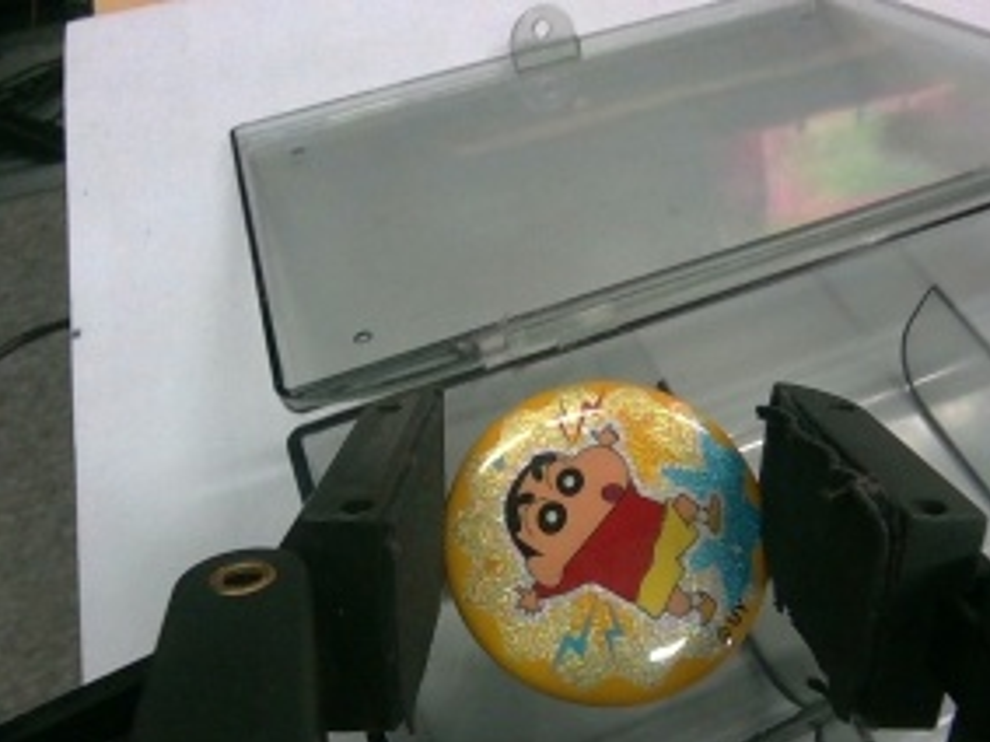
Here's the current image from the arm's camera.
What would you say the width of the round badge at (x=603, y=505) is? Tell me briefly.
The width of the round badge at (x=603, y=505) is 1.4 in.

